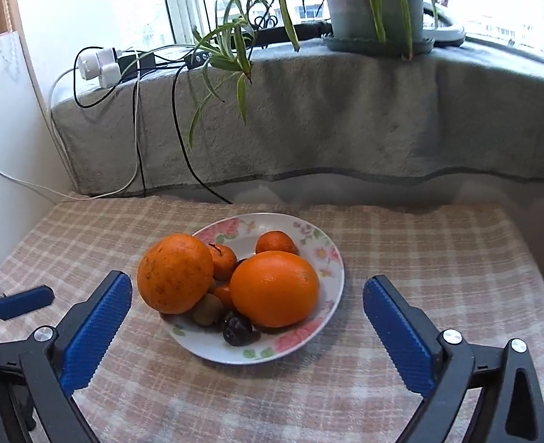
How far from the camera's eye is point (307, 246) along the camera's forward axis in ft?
0.957

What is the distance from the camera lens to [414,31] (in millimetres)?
235

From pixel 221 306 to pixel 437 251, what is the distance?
243 millimetres

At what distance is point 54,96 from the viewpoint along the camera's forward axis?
40.3 centimetres

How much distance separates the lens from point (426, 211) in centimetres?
33.7

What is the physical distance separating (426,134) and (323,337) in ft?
0.780

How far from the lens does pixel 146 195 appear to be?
1.523 ft

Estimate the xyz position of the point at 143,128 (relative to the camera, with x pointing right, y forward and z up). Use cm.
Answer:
(-19.7, 38.2, 14.1)

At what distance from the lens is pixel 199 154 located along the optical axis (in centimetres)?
39.1

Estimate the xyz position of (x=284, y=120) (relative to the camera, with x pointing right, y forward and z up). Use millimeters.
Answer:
(16, 333, 125)

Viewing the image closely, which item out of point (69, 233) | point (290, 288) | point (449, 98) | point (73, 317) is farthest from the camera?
point (69, 233)

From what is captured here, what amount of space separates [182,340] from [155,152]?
0.307 meters

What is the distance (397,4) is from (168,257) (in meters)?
0.331

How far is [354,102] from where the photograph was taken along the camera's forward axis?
29.3 centimetres

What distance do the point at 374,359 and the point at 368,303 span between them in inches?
5.45

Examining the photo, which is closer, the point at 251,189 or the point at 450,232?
the point at 450,232

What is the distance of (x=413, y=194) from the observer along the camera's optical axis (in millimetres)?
349

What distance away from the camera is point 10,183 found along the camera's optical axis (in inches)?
13.88

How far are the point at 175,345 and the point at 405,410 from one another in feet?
0.694

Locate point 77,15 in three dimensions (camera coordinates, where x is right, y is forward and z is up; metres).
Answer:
(-0.441, 0.397, 0.468)

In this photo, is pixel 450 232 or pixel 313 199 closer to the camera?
pixel 450 232

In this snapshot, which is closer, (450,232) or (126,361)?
(126,361)

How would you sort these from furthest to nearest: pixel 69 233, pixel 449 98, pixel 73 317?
pixel 69 233
pixel 449 98
pixel 73 317
